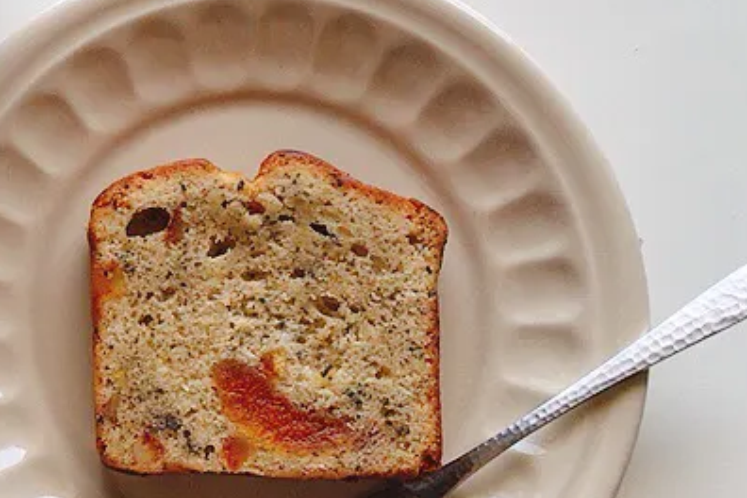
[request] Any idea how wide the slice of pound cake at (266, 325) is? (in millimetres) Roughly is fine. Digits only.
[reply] 76
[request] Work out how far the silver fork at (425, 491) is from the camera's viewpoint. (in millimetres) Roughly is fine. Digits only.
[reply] 475
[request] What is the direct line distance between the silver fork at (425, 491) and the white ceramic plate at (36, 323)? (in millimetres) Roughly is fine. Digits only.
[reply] 93
